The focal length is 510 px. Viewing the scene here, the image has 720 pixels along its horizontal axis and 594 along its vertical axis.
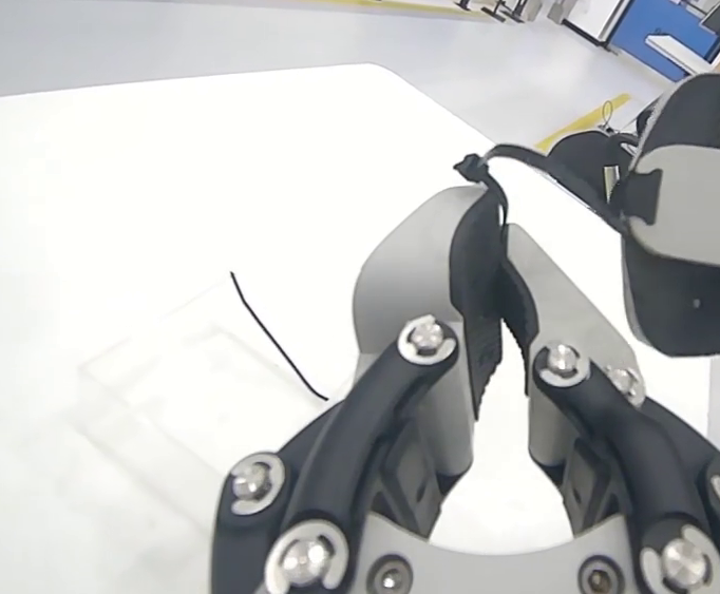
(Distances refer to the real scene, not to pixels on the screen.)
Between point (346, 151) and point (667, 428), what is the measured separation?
501mm

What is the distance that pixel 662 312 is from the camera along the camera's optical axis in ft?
0.290

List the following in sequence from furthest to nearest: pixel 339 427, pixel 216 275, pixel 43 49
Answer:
pixel 43 49 → pixel 216 275 → pixel 339 427

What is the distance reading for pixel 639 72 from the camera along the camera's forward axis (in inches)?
172.98

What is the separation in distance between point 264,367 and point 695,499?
285 millimetres

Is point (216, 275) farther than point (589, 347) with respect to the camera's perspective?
Yes

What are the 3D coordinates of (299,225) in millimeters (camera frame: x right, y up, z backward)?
(-48, 59, -431)

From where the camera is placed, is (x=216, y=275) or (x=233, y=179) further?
(x=233, y=179)

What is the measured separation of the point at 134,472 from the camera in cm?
27.3

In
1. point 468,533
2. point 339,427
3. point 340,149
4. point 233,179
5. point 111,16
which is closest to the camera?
point 339,427

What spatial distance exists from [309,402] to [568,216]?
1.458ft

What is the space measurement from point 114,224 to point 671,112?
14.21 inches

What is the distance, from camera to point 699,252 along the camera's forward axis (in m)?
0.077

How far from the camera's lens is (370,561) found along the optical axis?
0.070m

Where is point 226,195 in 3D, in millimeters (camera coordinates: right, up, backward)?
(-104, 81, -427)

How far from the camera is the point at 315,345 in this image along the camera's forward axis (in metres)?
0.352

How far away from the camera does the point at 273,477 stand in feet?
0.279

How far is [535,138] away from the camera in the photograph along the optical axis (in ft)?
8.931

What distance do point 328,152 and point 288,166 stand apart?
0.057 meters

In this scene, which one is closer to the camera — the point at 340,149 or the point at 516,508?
the point at 516,508

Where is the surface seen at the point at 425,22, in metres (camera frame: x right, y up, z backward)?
(0.428, 1.963, -3.405)

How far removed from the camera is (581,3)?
4.326 meters

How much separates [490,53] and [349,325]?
3820 mm
